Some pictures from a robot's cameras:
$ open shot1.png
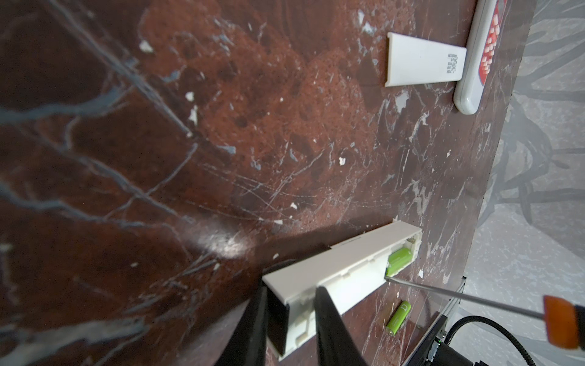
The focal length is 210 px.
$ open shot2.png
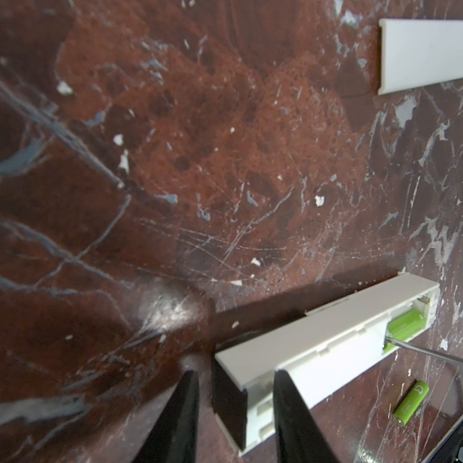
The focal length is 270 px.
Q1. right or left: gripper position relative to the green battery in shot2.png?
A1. left

